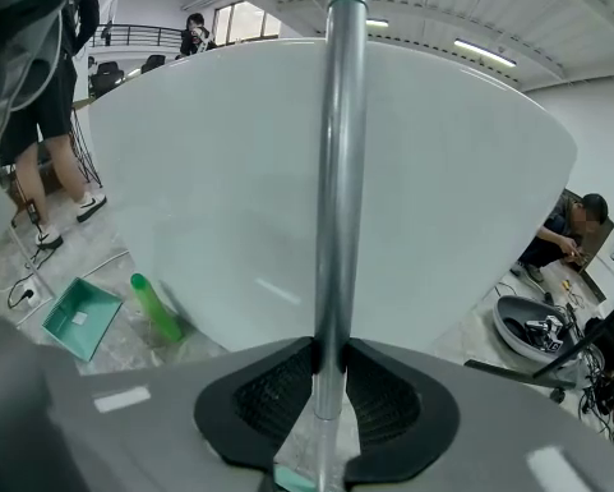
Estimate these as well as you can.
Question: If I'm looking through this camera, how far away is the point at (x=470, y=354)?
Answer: About 44.2cm

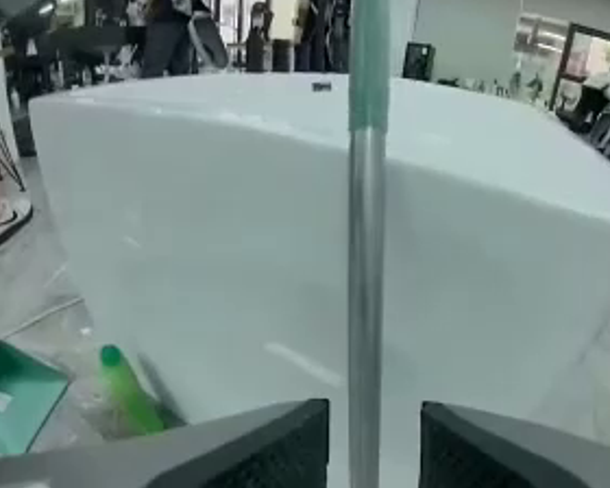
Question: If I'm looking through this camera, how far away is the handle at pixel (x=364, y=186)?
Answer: About 13.3cm

